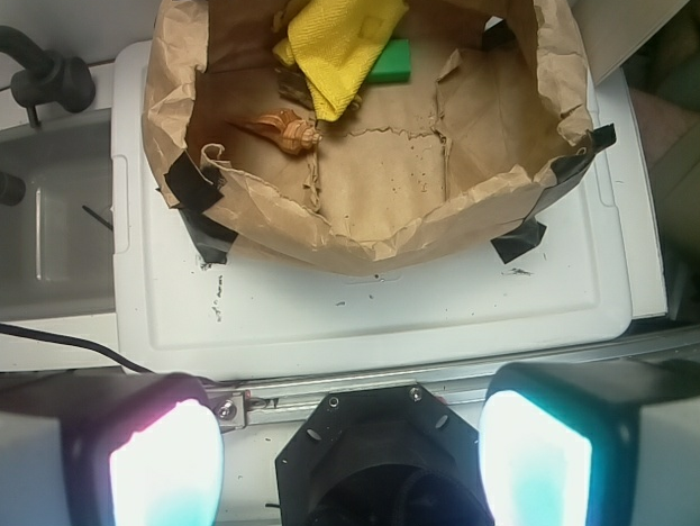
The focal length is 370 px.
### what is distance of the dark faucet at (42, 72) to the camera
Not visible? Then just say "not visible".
Its depth is about 27.5 centimetres.

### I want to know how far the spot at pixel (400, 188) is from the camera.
Roughly 30.1 centimetres from the viewpoint.

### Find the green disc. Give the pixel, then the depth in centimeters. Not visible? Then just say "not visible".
not visible

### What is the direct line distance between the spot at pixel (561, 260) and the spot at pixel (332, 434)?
That's roughly 22.2 centimetres.

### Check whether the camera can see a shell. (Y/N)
Y

